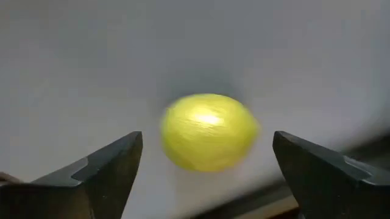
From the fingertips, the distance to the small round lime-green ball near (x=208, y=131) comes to 0.8 cm.
